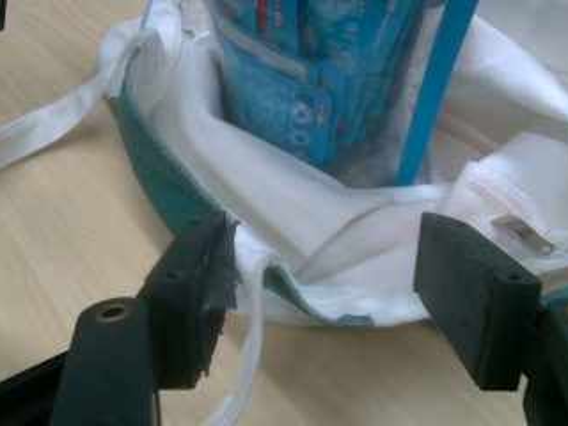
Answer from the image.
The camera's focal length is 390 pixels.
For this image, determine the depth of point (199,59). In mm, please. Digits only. 217
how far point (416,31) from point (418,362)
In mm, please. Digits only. 144
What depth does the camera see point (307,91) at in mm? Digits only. 175
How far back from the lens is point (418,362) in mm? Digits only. 176
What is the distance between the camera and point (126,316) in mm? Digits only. 65
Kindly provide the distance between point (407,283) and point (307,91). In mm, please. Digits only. 97
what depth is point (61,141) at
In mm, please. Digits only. 278
